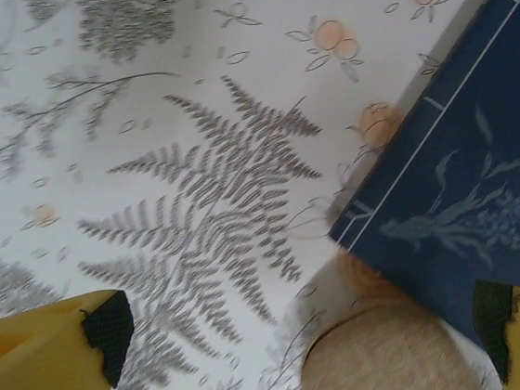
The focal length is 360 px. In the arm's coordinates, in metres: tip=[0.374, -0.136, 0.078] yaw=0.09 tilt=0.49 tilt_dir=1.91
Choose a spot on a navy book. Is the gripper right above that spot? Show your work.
Navy book: at (483, 149)
Where the gripper would land: (321, 255)
Offset right in the image ≈ 0.062 m
Offset up in the image ≈ 0.044 m
Image right, in the arm's axes = (cos(yaw), sin(yaw)) = (cos(0.09), sin(0.09)) = (0.996, 0.090)
Image up, in the arm's axes = (-sin(yaw), cos(yaw)) = (-0.090, 0.996)
Move = offset right × image right + offset up × image up = 0.062 × (0.996, 0.090) + 0.044 × (-0.090, 0.996) = (0.058, 0.049) m
Target = tip + move = (0.374, -0.136) + (0.058, 0.049) = (0.432, -0.087) m
Distance to move = √(0.058² + 0.049²) = 0.076 m
Lined up (within 0.02 m)? 0.076 ≥ 0.02, so no
